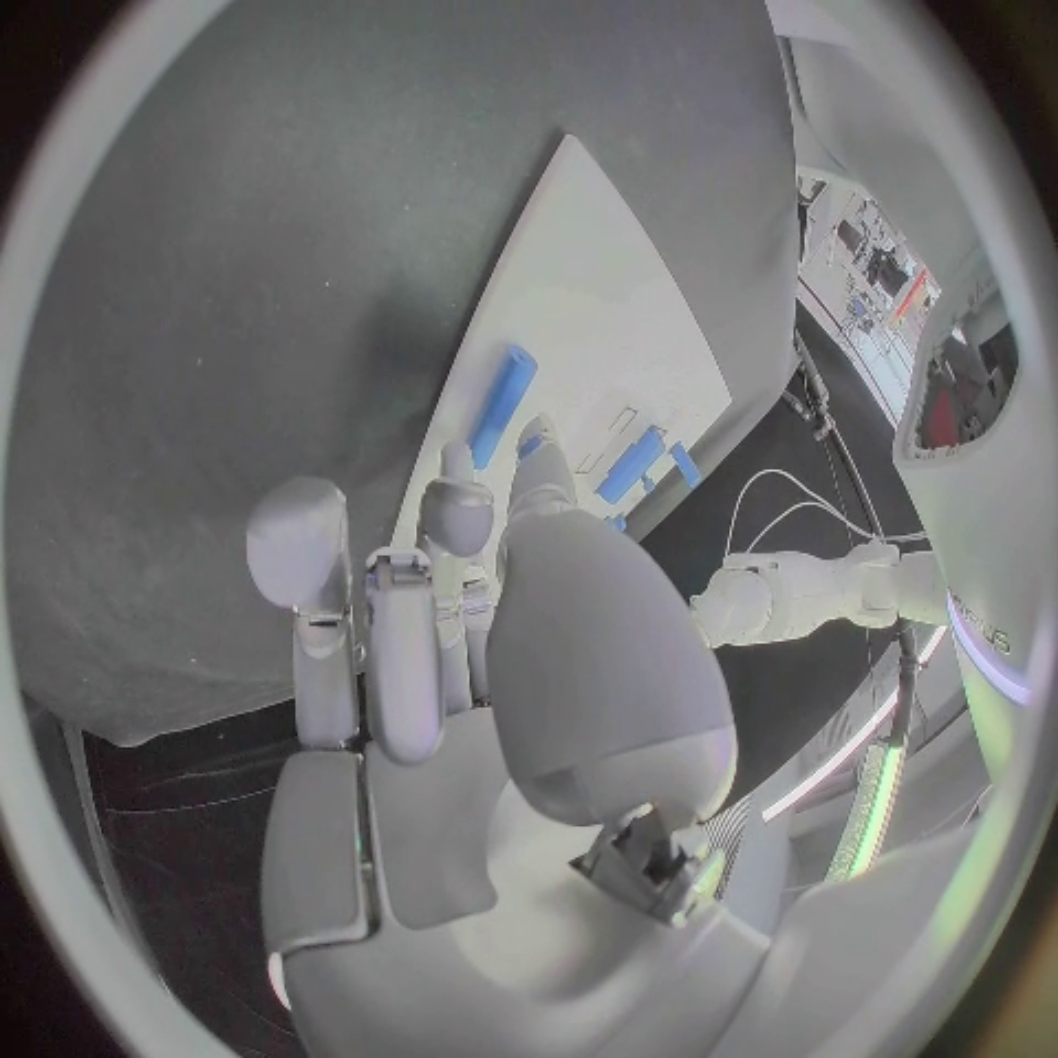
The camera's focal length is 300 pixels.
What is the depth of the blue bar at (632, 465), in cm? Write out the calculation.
True size ≈ 6.1 cm
Edges: (602, 496), (661, 437)
Size in pixels = √((661 - 602)² + (496 - 437)²) = 83 px
Depth = focal length × true size / size in pixels = 300 × 6.1 / 83 = 22.0 cm
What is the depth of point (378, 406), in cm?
11.1
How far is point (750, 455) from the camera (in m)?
0.641
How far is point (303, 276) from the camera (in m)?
0.061
